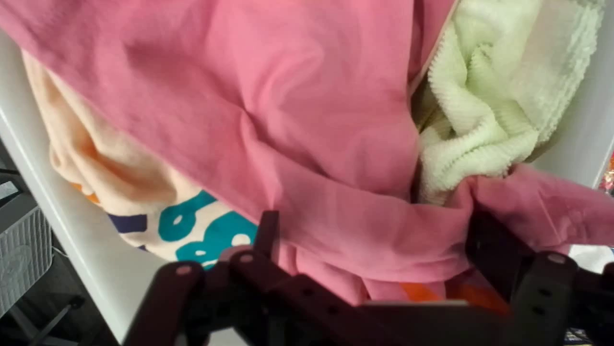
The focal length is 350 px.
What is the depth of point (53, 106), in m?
0.170
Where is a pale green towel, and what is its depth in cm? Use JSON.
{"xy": [472, 119], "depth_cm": 14.7}
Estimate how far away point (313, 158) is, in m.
0.155
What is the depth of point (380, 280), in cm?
15.2
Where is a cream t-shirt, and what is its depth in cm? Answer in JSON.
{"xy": [111, 180], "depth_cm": 18.0}
